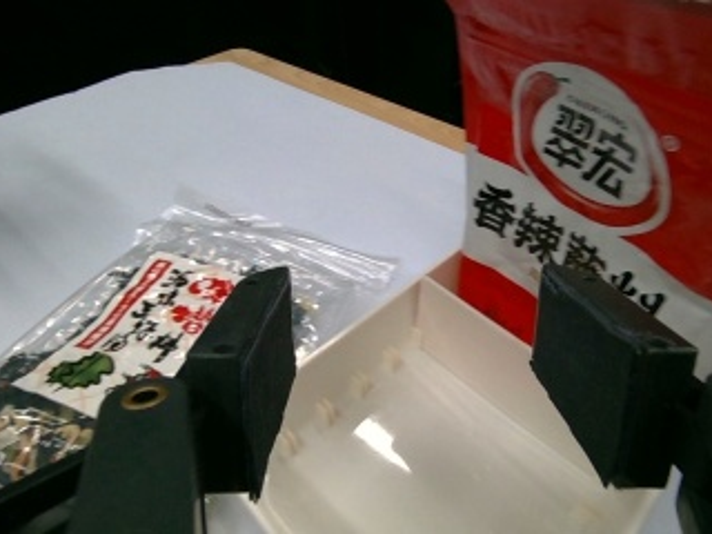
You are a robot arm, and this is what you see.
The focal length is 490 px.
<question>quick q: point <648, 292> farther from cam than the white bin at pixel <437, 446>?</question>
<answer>No</answer>
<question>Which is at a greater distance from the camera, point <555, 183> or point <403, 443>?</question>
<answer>Point <403, 443></answer>
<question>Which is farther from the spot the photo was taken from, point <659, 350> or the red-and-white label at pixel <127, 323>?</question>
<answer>The red-and-white label at pixel <127, 323></answer>
